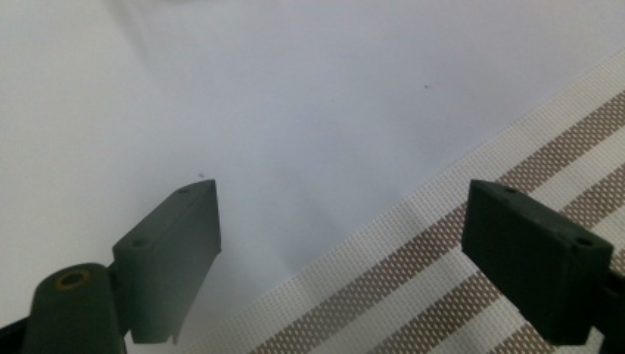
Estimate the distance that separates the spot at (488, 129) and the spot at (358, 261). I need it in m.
0.080 metres
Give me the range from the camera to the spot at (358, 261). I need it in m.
0.123 metres
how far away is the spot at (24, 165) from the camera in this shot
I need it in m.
0.145 metres
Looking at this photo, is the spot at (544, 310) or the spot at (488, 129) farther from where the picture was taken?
the spot at (488, 129)
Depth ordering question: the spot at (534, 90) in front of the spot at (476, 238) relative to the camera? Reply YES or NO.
NO
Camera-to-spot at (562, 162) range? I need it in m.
0.130 metres
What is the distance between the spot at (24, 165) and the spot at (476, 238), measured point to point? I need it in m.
0.188 metres
